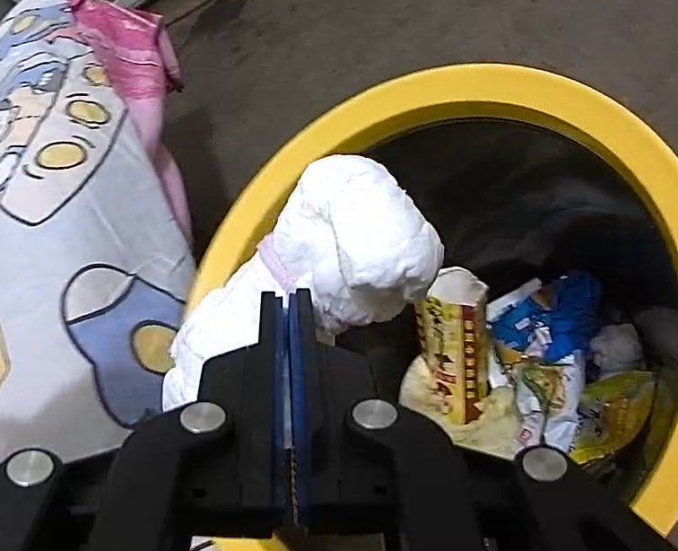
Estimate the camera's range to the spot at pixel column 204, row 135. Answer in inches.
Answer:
roughly 47.7 in
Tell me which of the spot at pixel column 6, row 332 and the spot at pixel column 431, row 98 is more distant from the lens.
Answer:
the spot at pixel column 6, row 332
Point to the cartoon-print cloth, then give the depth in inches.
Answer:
column 30, row 229, 15.1 in
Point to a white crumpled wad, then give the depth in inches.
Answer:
column 358, row 251, 5.1 in
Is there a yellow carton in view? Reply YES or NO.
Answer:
YES
